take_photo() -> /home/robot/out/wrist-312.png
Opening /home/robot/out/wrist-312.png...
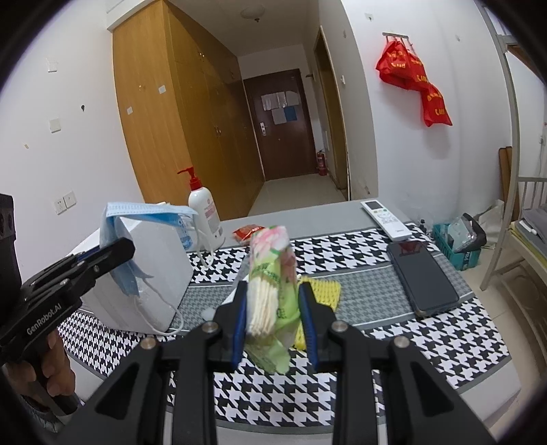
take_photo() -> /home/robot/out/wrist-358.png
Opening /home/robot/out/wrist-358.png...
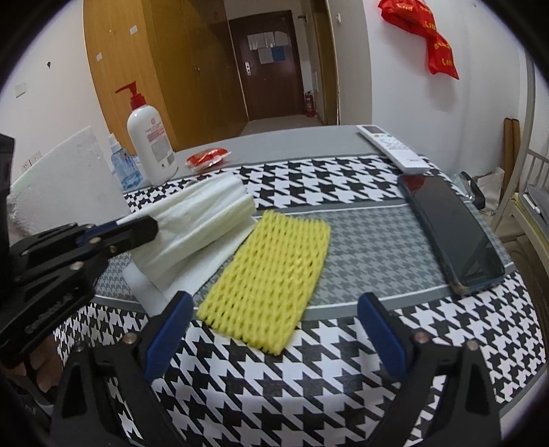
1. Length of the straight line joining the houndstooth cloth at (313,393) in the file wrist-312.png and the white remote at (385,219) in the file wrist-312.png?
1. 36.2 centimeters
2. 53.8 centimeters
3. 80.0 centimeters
1.
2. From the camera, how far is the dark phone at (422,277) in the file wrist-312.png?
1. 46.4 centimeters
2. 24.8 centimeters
2.
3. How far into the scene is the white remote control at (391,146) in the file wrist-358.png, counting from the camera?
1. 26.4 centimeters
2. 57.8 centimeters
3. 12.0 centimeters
1.
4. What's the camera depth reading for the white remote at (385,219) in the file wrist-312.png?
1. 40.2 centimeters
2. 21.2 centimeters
1.
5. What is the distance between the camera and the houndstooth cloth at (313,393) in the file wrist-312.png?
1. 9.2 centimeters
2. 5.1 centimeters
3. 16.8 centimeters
3.
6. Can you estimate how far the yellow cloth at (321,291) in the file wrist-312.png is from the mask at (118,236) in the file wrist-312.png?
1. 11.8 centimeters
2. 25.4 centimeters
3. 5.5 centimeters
2.
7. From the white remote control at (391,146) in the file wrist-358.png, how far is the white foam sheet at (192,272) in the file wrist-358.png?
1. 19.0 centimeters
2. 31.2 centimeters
2.
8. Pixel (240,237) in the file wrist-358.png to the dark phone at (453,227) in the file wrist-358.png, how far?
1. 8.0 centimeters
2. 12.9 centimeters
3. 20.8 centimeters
3.
